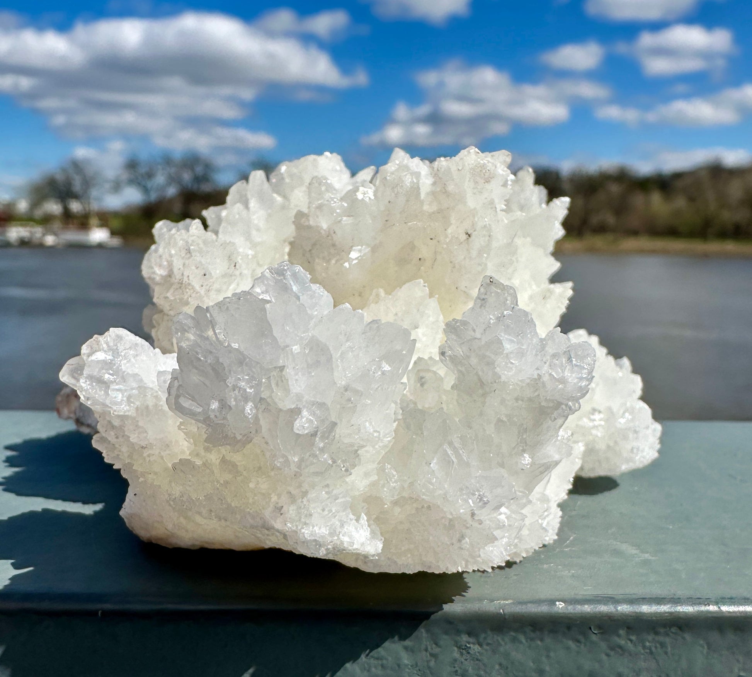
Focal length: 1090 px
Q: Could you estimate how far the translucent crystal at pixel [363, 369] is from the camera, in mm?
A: The depth is 181 mm.
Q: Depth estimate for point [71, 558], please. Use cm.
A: Around 20.7 cm.
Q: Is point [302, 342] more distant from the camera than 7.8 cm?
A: Yes.
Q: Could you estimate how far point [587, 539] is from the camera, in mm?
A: The camera is 223 mm from point [587, 539].
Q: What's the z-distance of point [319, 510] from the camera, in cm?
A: Around 18.2 cm.
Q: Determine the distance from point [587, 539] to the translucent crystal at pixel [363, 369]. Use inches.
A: 2.8 in
